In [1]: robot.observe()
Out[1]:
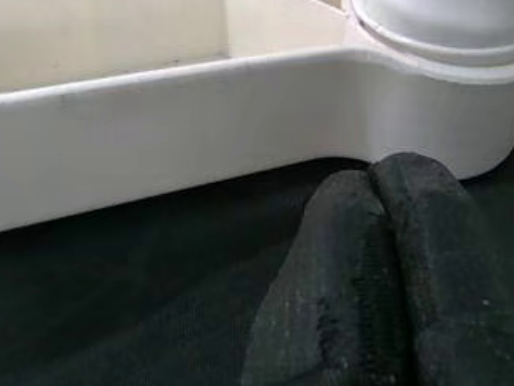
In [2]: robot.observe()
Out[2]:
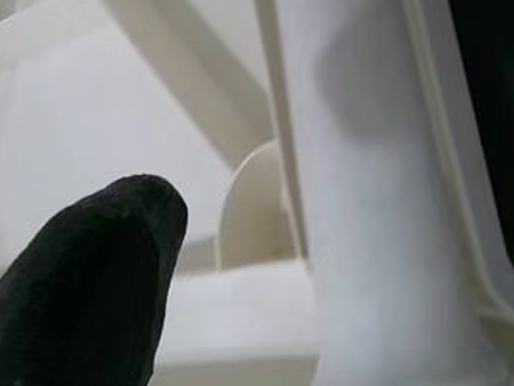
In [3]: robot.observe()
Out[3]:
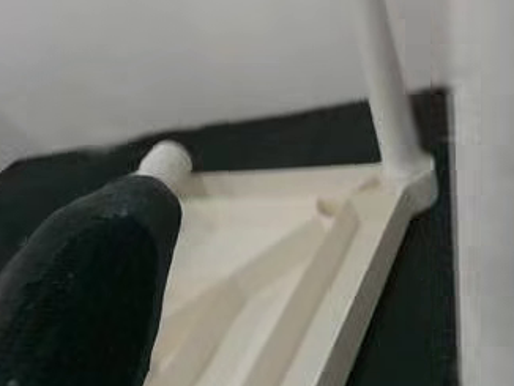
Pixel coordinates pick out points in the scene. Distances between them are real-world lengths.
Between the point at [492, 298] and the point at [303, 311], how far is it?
37.1 cm

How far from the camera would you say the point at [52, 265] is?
7.5 cm

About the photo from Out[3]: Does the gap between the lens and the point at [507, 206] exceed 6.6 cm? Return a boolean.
true

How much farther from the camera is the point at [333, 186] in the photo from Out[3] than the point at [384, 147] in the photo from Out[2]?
45.7 cm

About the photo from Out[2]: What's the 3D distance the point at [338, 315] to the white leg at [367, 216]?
2.1 cm

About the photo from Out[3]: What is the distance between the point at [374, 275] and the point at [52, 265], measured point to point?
42.3 cm

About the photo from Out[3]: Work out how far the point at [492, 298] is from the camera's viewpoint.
11.4 cm

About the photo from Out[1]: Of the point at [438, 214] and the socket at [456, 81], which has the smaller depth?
the point at [438, 214]

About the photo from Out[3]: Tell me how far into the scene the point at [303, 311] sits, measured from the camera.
47.9 cm

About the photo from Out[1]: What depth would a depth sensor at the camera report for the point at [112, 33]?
19.9 cm

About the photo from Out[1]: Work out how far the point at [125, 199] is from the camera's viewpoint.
16.8 cm

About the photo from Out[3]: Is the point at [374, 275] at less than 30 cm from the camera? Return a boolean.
false

